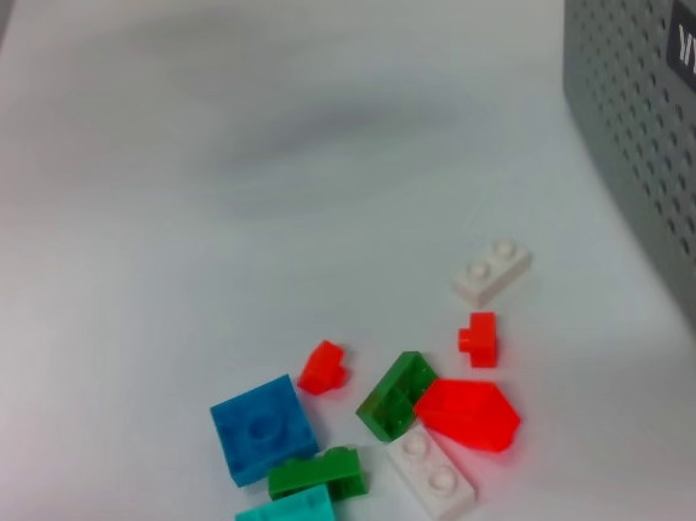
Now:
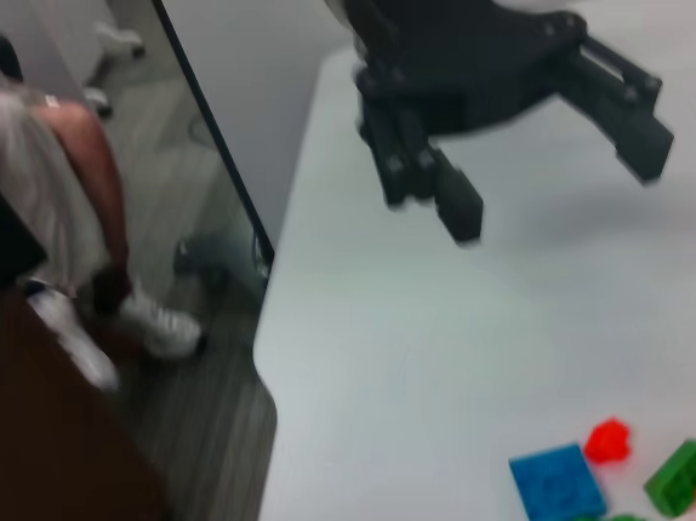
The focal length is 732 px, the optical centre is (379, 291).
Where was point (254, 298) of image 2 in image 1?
hidden
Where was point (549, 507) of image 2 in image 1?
[256, 453]
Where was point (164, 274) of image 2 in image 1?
out of view
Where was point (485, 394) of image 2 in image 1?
[194, 337]
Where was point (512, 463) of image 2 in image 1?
[214, 411]
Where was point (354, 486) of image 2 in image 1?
[31, 470]
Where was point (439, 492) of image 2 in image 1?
[135, 459]
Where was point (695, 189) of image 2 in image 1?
[420, 91]
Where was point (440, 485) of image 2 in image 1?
[137, 451]
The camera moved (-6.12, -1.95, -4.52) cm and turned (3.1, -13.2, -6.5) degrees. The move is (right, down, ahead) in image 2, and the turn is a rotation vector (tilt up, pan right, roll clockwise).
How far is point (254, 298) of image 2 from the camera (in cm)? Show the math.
Match in image 1: hidden, so can't triangulate
Estimated depth ≈ 163.7 cm
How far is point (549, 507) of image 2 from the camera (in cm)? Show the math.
Match in image 1: (256, 453)
Lens distortion: small
Without the rotation = (256, 453) rotated by (-3.1, 13.2, 6.5) degrees = (405, 487)
Disparity in x = 405 - 549 = -144 px
Pixels from centre = 405 - 379 = 26 px
Depth = (focal length × move right - pixels from centre × move ahead) / disparity = (732 × (-6.12) - 26 × (-4.52)) / (-144) = (-4479.84 - (-117.52)) / (-144) = -4362.32 / (-144) = 30.3 cm
